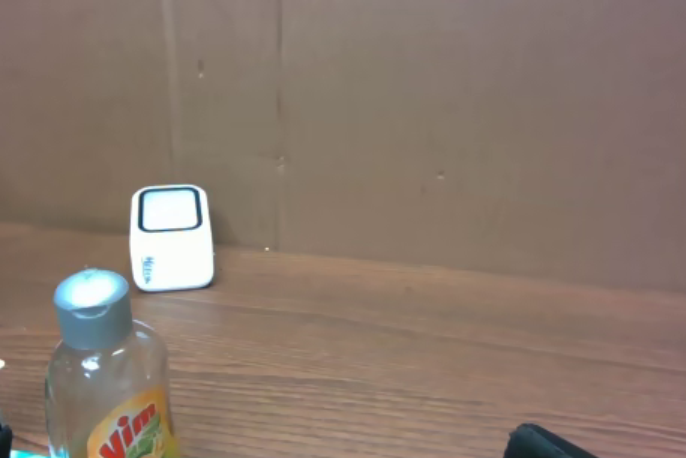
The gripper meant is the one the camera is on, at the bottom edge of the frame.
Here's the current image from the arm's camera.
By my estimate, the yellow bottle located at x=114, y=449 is 23 cm from the camera.
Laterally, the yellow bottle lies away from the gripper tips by 7 cm left.
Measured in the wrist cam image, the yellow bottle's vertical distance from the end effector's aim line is 10 cm down.
